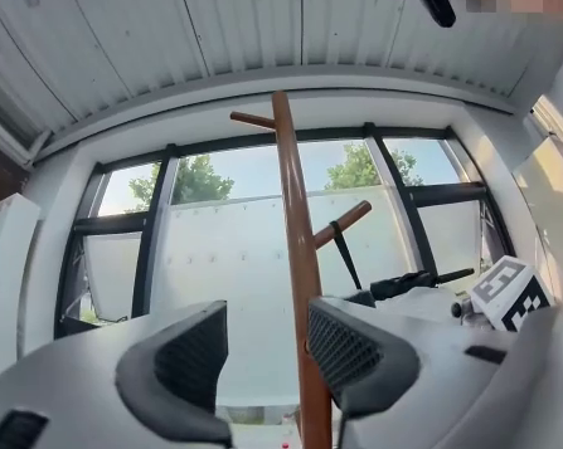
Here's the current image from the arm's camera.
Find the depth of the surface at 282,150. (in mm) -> 261 millimetres from the camera.
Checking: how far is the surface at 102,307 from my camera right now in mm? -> That's 1093 millimetres.
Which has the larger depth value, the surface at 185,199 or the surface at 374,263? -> The surface at 185,199, by depth.
